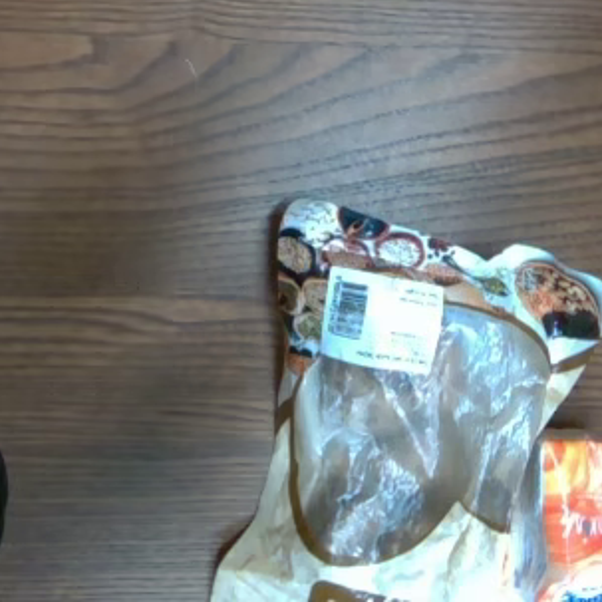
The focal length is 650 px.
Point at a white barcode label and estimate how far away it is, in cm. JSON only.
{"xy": [382, 320], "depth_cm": 27.1}
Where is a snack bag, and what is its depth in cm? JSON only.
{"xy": [434, 332], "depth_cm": 27.1}
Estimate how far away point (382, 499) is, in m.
0.283
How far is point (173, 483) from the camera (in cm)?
31.2
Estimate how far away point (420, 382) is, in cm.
27.5
